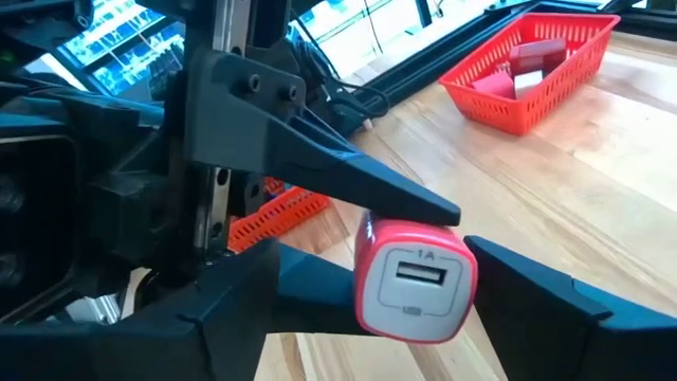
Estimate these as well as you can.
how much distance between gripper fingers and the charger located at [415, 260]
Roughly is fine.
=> 1 inch.
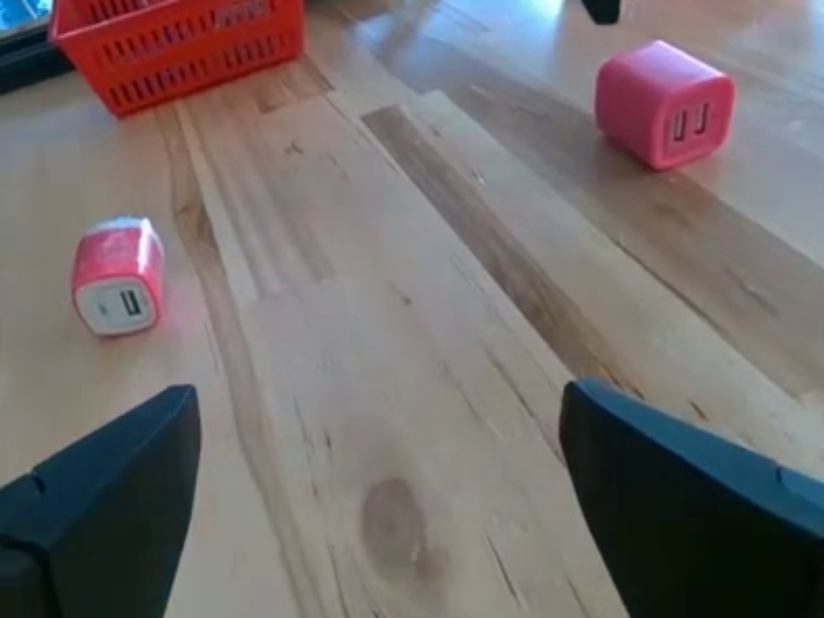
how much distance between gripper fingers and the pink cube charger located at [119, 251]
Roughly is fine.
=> 7 inches.
